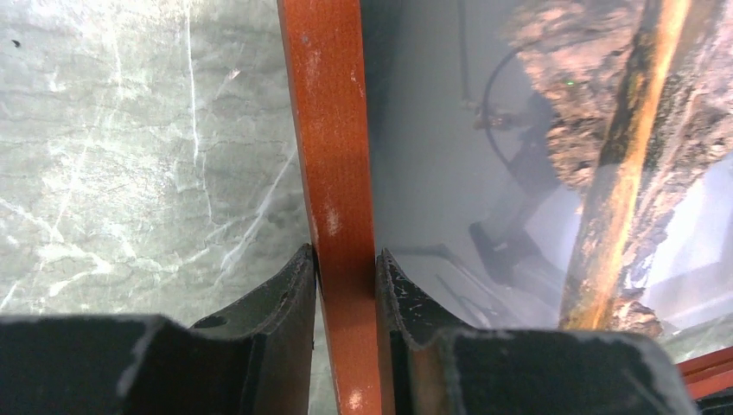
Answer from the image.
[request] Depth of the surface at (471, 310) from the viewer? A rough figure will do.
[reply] 22 cm.
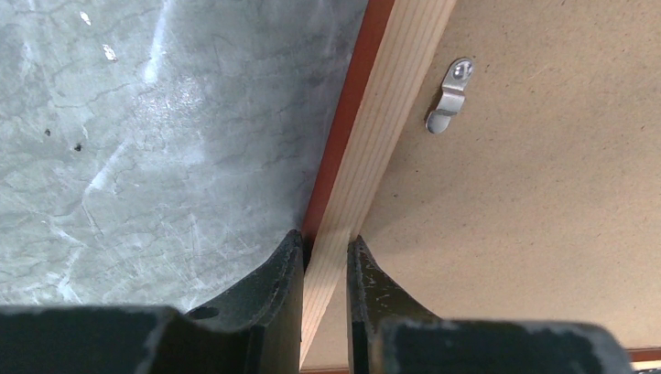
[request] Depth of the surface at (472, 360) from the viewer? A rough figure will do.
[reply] 3 cm.
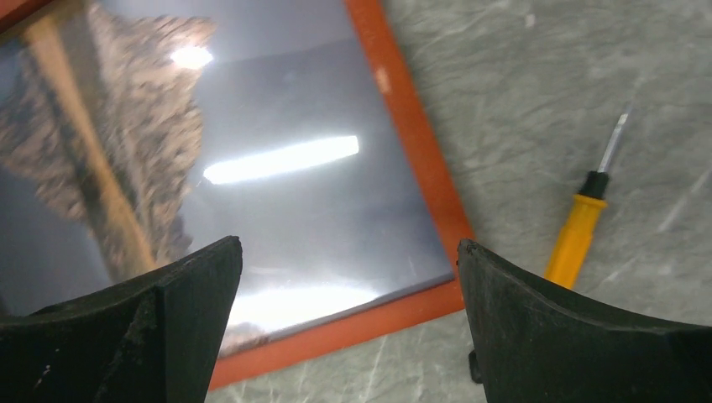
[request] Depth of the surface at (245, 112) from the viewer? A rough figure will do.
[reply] 26 cm.
